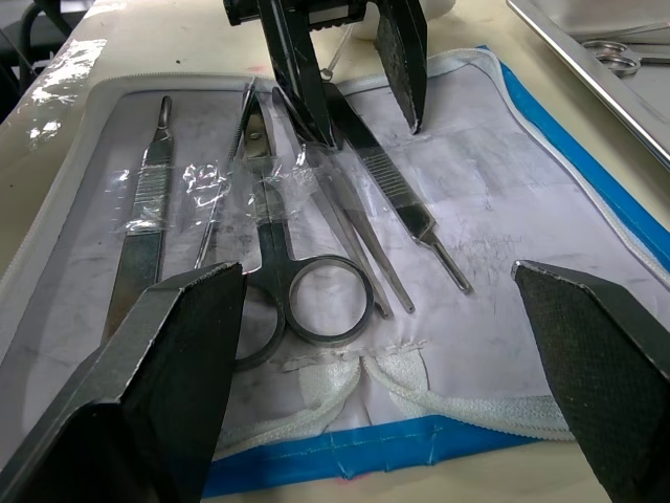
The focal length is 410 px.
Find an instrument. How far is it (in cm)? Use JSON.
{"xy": [138, 271], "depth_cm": 10.4}
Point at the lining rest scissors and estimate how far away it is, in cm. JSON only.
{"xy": [277, 277], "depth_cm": 10.5}
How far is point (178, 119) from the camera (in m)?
0.15
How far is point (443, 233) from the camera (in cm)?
11.6
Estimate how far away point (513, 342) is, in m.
0.10
